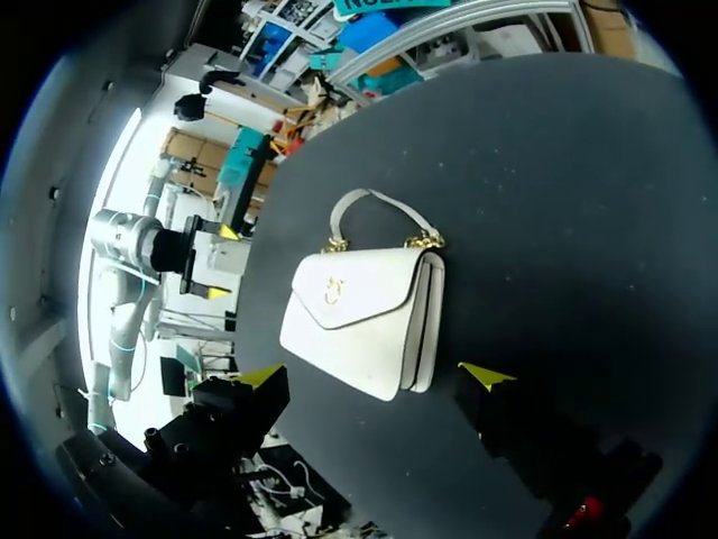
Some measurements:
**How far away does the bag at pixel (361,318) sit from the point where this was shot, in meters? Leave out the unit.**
0.210

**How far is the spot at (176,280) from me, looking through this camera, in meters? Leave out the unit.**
2.079

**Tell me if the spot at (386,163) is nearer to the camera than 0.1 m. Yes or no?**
no

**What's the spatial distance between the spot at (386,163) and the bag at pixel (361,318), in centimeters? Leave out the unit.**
23.1

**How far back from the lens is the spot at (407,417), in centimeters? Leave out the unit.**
21.6

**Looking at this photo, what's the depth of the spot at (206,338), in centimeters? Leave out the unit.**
150.4

